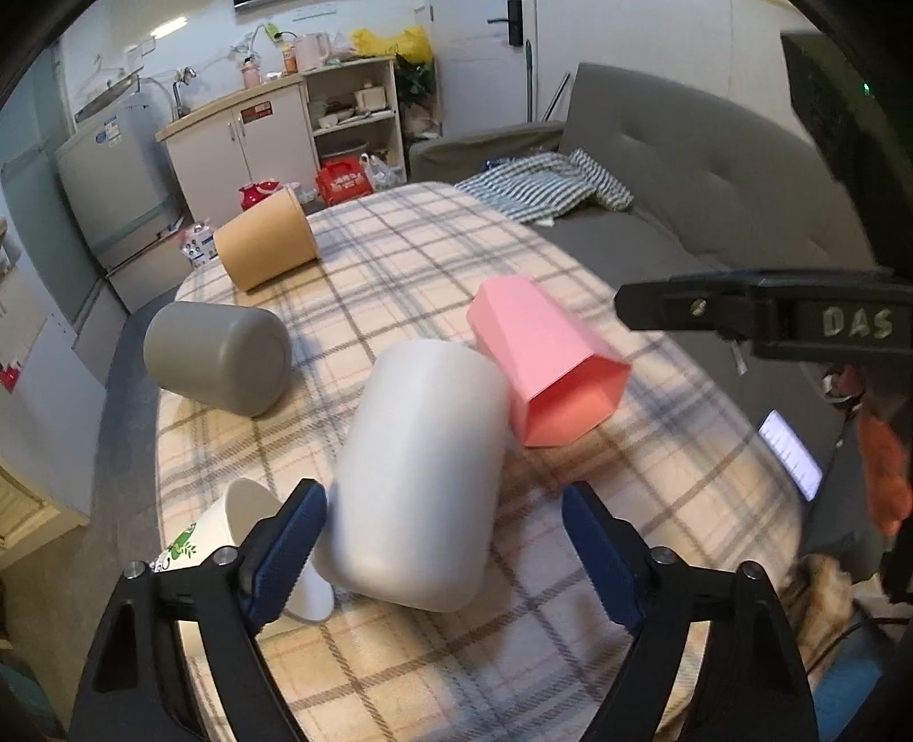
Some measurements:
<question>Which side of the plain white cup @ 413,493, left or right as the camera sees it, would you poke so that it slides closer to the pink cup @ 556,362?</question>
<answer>left</answer>
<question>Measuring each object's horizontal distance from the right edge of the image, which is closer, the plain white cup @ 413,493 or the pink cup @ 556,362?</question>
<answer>the pink cup</answer>
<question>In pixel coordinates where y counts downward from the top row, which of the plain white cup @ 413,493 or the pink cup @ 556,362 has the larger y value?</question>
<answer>the plain white cup</answer>
